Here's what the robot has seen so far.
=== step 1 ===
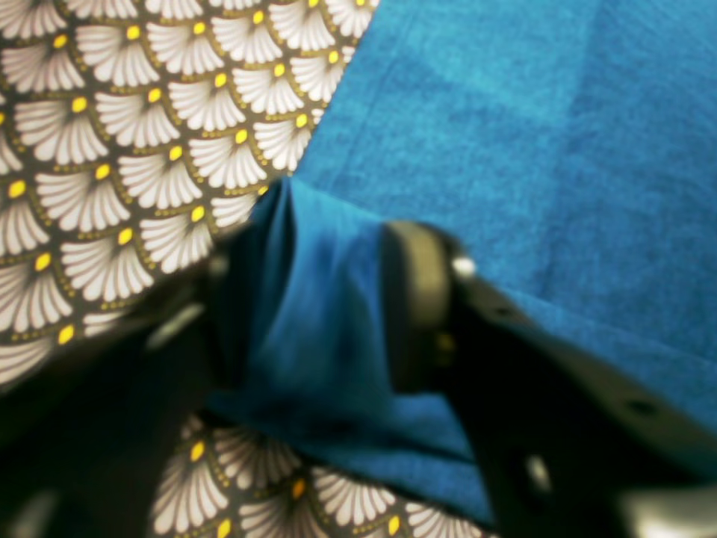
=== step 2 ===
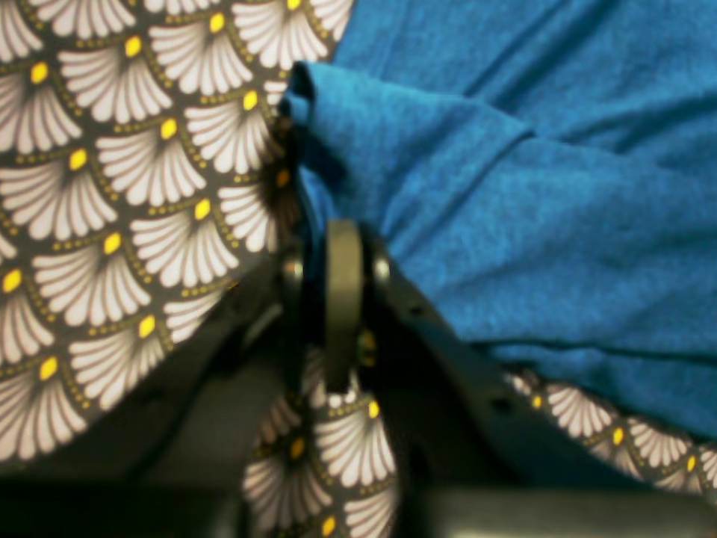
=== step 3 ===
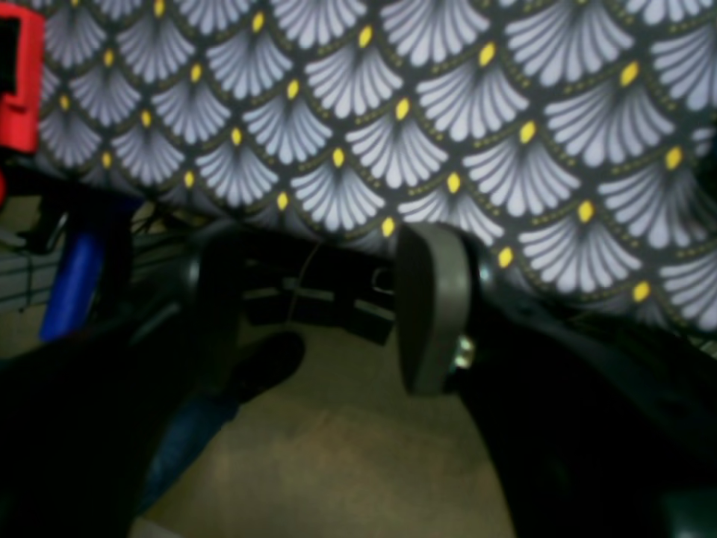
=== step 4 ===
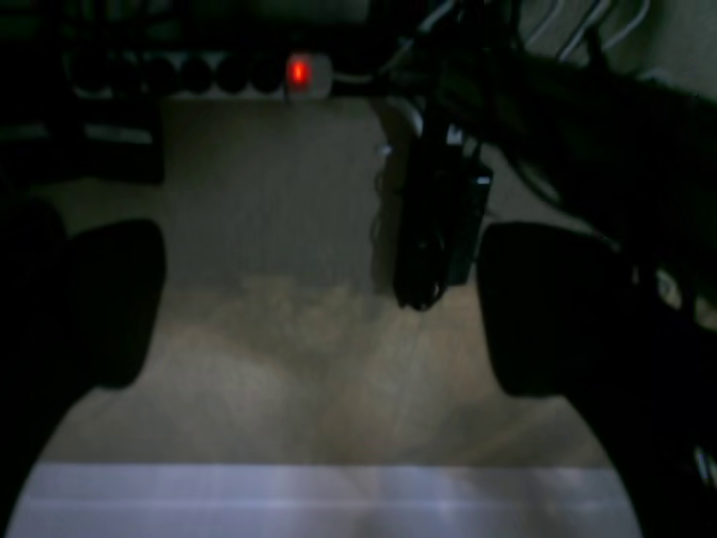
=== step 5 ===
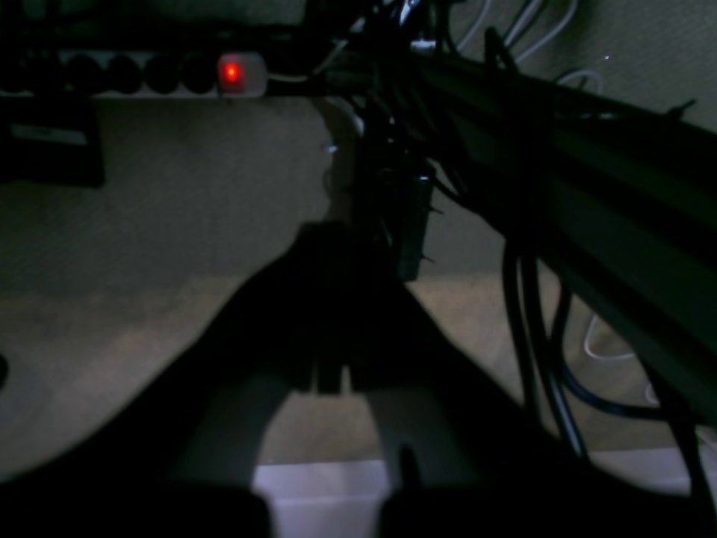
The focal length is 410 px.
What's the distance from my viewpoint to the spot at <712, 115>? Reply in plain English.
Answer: Depth: 0.668 metres.
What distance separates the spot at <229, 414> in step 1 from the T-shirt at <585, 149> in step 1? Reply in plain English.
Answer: It's about 0.225 metres.
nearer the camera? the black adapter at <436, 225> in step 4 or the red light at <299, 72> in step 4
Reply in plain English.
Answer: The red light, it seems.
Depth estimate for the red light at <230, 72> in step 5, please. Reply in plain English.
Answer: Roughly 0.431 metres from the viewpoint.
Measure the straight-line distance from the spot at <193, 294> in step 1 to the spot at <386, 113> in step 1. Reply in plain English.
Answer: Close to 0.147 metres.
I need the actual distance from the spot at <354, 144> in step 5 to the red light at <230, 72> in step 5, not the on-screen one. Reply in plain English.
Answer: The distance is about 0.217 metres.
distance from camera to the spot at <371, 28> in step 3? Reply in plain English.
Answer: It's 0.135 metres away.
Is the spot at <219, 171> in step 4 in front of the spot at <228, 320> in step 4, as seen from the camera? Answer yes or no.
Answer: Yes.
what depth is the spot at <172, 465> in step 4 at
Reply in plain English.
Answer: Maybe 0.945 metres.
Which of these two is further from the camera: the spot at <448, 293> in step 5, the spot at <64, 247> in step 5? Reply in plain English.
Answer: The spot at <448, 293> in step 5 is more distant.
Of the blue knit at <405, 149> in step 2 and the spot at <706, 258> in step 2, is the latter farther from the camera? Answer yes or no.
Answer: Yes.
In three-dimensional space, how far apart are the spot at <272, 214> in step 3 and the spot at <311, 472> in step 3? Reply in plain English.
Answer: The distance is about 1.082 metres.
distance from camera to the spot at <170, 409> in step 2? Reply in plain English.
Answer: 0.058 metres.
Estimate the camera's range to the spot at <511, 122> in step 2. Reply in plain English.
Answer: About 0.144 metres from the camera.
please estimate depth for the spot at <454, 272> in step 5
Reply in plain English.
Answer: 0.795 metres from the camera.
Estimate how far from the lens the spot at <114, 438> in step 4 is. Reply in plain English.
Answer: Roughly 0.912 metres from the viewpoint.
